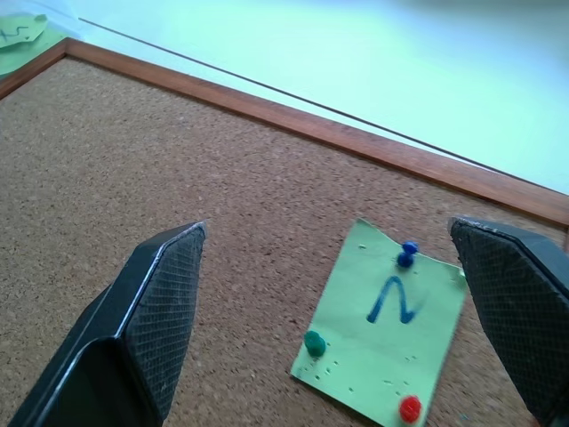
For this photo, is the point at x=273, y=366 or the point at x=266, y=97 closer to the camera?
the point at x=273, y=366
What's the depth of the point at x=104, y=128 in this frame?
roughly 22.6 cm
Which of the point at x=200, y=153 and the point at x=76, y=301 is the camera farther from?
the point at x=200, y=153
